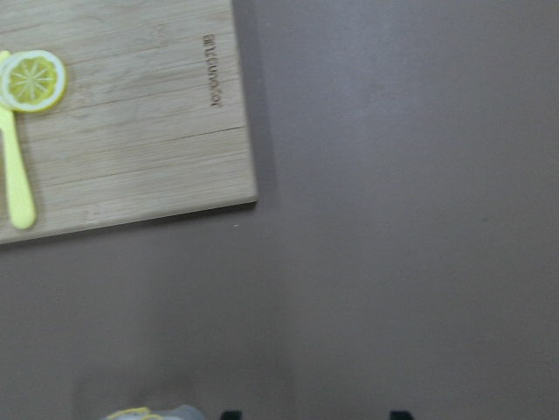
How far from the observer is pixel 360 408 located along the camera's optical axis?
0.328 meters

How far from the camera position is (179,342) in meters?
0.349

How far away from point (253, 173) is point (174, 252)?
10.0 centimetres

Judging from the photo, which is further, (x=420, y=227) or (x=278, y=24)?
(x=278, y=24)

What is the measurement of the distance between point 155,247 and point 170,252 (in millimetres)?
15

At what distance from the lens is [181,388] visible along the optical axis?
0.343 m

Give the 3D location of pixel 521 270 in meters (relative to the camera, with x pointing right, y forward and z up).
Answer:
(0.199, 0.332, -0.051)

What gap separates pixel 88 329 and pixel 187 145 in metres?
0.185

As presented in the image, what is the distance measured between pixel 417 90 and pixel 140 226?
27.8 centimetres

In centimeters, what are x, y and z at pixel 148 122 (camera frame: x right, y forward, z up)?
(-11.8, 36.1, 7.7)

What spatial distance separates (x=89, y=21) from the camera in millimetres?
381

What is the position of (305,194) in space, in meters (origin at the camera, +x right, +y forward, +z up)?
(0.022, 0.357, 0.012)

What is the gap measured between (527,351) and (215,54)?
363 mm

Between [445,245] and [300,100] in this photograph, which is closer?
[445,245]

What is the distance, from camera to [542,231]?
1.098 ft

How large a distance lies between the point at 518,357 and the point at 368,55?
0.286 meters

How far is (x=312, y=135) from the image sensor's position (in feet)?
1.192

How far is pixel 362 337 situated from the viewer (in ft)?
1.102

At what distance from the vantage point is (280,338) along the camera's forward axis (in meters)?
0.342

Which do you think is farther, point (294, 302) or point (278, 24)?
point (278, 24)

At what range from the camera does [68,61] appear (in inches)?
14.83
